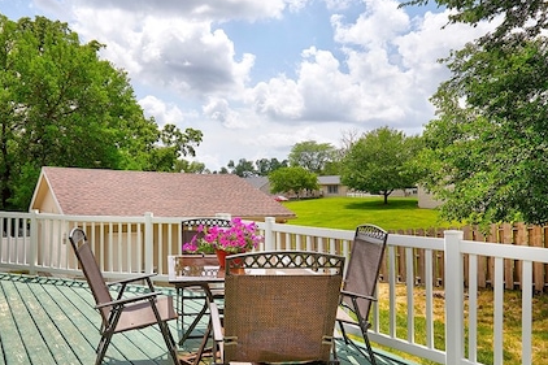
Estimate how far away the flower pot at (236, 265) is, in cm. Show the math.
Opposite edges: (217, 261), (243, 261)
Actual size ≈ 20.6 cm
Apparent size = 243 − 217 = 26 px
Focal length ≈ 430 px
Depth = focal length × actual size ÷ apparent size = 430 × 20.6 ÷ 26 = 340.7 cm
